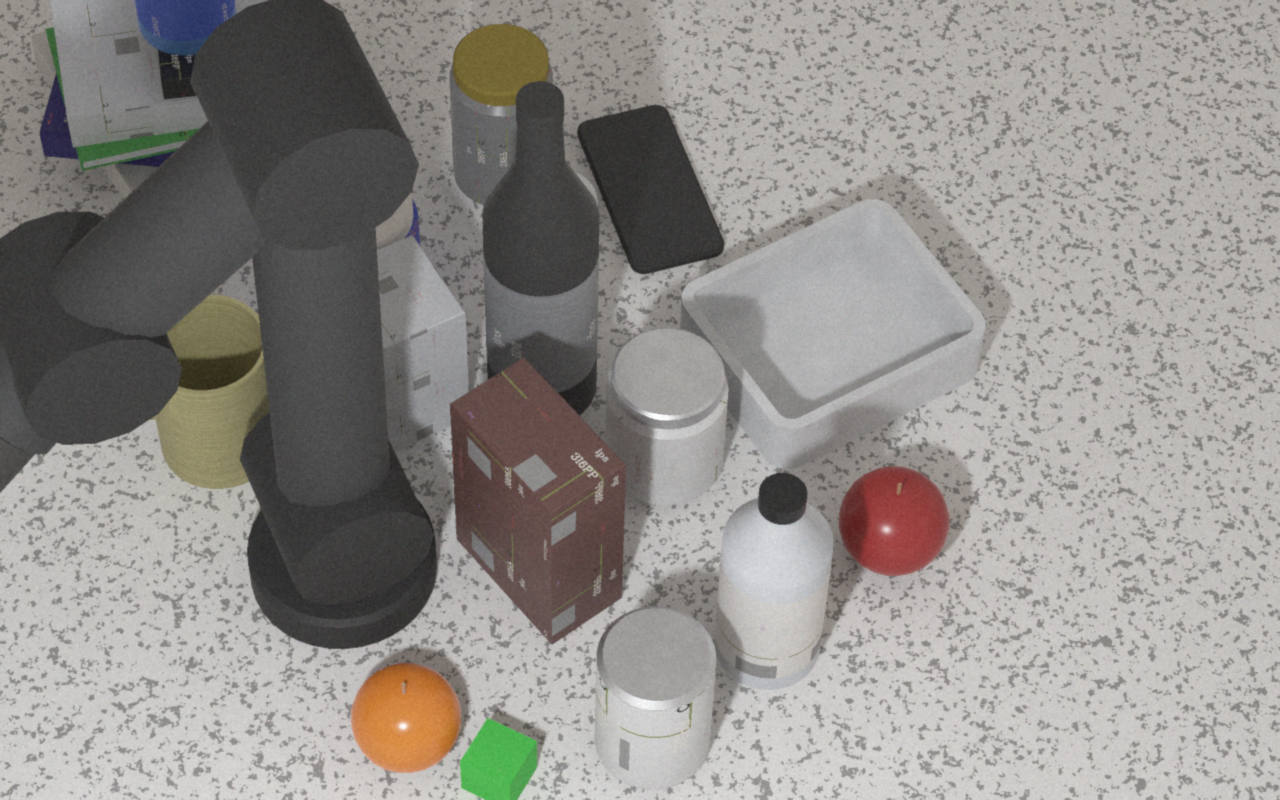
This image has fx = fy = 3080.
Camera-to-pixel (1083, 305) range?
219 centimetres
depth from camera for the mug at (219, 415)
202 centimetres
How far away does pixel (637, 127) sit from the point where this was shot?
227 centimetres
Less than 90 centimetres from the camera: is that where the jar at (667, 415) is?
no
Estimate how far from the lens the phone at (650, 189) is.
223 centimetres
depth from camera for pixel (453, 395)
209 centimetres
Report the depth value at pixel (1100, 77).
232 centimetres
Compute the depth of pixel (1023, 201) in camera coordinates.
225 centimetres
